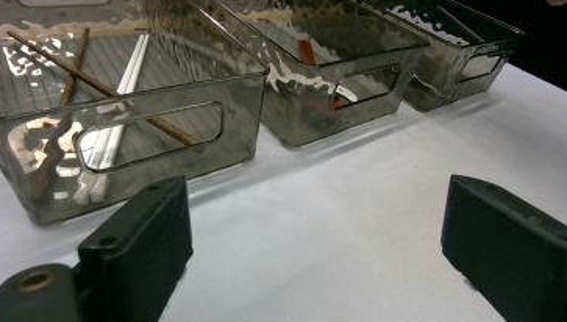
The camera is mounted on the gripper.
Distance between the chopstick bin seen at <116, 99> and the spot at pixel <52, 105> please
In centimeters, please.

14.9 cm.

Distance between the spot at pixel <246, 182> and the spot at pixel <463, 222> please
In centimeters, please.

17.9 cm.

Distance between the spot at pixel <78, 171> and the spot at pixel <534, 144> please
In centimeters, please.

42.5 cm.

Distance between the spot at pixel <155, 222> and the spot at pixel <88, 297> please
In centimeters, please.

2.0 cm.

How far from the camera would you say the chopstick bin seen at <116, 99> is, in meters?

0.172 m.

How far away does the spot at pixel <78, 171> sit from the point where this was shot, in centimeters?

18.5 cm.

